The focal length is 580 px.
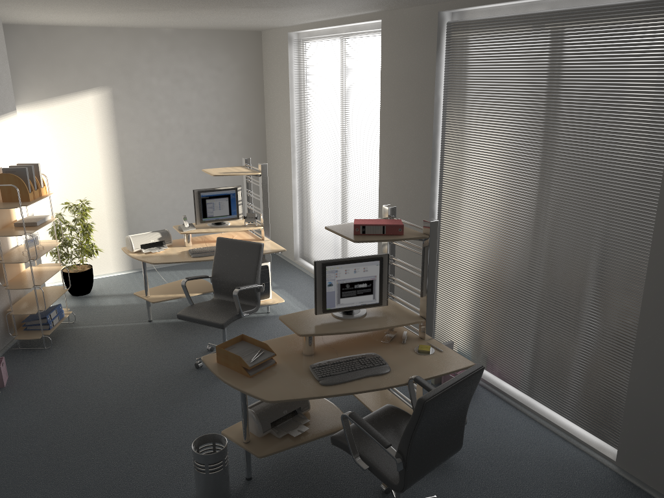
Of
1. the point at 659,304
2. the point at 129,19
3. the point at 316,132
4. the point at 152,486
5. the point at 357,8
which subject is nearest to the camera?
the point at 659,304

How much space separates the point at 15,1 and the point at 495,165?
3750 mm

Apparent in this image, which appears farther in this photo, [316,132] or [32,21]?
[316,132]

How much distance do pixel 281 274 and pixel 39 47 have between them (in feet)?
12.4

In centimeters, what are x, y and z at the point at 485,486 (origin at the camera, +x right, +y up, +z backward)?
(96, -148, -359)

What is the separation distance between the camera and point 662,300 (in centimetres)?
329

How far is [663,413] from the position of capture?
133 inches

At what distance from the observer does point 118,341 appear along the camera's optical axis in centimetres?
557

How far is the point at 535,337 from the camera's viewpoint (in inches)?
168

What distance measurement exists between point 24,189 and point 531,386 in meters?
4.63

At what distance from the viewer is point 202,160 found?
7586 millimetres

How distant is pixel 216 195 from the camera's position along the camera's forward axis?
241 inches

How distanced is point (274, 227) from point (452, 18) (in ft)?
14.0

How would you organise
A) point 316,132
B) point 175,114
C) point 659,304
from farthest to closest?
point 175,114, point 316,132, point 659,304

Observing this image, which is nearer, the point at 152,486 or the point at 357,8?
the point at 152,486

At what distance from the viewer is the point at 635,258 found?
11.4 feet

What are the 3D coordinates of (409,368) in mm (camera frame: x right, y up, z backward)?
(477, -737, -3541)

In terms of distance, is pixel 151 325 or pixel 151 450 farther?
pixel 151 325

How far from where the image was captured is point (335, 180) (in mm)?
6571

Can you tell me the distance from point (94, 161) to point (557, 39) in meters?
5.41

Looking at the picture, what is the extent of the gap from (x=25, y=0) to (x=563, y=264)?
13.9 ft

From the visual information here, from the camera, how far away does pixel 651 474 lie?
3.52 metres

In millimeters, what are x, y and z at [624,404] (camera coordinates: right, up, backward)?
(1880, -1001, -3692)
